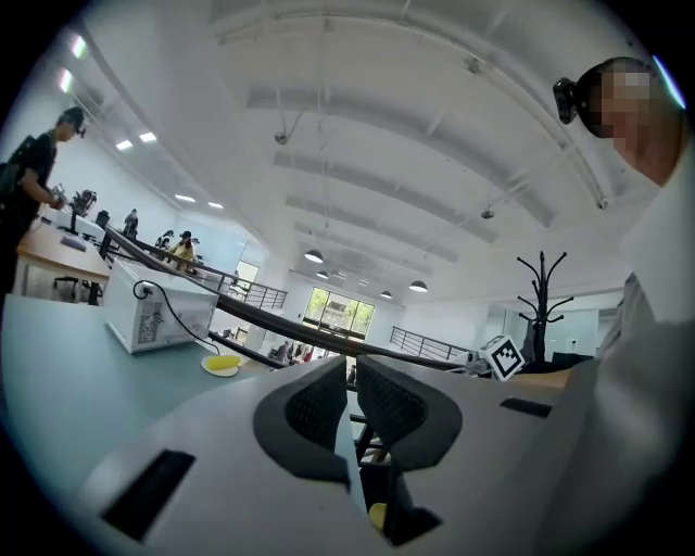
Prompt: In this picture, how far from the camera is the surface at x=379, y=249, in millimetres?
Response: About 5668 mm from the camera.

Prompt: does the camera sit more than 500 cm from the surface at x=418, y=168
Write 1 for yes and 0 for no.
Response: 0

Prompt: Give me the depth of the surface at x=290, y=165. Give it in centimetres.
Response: Estimated at 307.3 cm.

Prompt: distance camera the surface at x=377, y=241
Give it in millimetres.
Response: That's 5193 mm.

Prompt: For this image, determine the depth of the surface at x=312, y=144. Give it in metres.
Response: Close to 2.521 m.

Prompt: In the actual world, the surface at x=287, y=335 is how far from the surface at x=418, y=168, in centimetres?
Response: Roughly 311.5 cm in a straight line.

